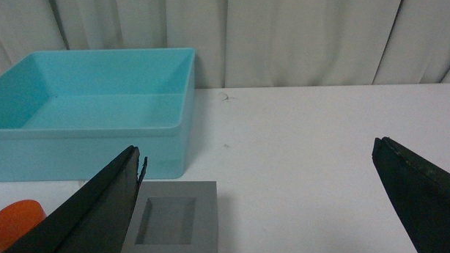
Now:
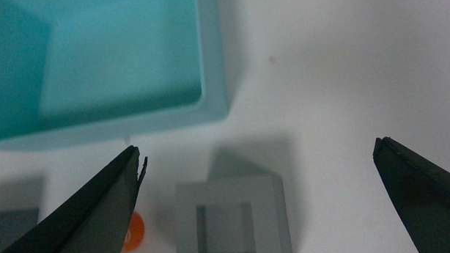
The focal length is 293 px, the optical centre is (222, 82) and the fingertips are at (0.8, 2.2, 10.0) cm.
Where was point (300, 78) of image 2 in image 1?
[246, 159]
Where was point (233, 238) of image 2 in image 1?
[172, 231]
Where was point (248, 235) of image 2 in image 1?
[186, 229]
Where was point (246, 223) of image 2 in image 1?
[187, 220]
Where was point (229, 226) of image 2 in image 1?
[171, 221]
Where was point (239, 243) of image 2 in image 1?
[176, 236]
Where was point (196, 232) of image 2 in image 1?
[139, 222]
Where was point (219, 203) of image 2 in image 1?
[169, 197]
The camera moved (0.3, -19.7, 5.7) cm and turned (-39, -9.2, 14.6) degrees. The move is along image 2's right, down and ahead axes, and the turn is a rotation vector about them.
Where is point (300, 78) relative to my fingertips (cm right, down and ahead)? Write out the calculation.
Same point in image 1: (246, 159)
Lens distortion: small
Without the rotation = (246, 159) rotated by (39, 9.2, -14.6) degrees = (292, -66)
Shift in y = -66 - 78 = -144 px
Pixels from centre = -66 - 82 = -148 px
Depth = (focal length × move down - pixels from centre × move ahead) / shift = (293 × (-19.7) - (-148) × 5.7) / (-144) = (-5772.1 - (-843.6)) / (-144) = -4928.5 / (-144) = 34.2 cm
Right of the camera = (x - centre x) × depth / focal length = (300 - 222) × 34.2 / 293 = 9.1 cm
Down from the camera = (y - centre y) × depth / focal length = (78 - 82) × 34.2 / 293 = -0.5 cm
Offset = (right, down, depth) - fingertips = (9.1, -0.5, 34.2) - (0.8, 2.2, 10.0) = (8.3, -2.7, 24.2) cm
Between the fingers? no
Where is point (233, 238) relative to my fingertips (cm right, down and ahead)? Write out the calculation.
Same point in image 1: (172, 231)
Lens distortion: small
Without the rotation = (172, 231) rotated by (39, 9.2, -14.6) degrees = (234, 22)
Shift in y = 22 - 238 = -216 px
Pixels from centre = 22 - 82 = -60 px
Depth = (focal length × move down - pixels from centre × move ahead) / shift = (293 × (-19.7) - (-60) × 5.7) / (-216) = (-5772.1 - (-342)) / (-216) = -5430.1 / (-216) = 25.1 cm
Right of the camera = (x - centre x) × depth / focal length = (233 - 222) × 25.1 / 293 = 0.9 cm
Down from the camera = (y - centre y) × depth / focal length = (238 - 82) × 25.1 / 293 = 13.4 cm
Offset = (right, down, depth) - fingertips = (0.9, 13.4, 25.1) - (0.8, 2.2, 10.0) = (0.1, 11.2, 15.1) cm
Between the fingers? no
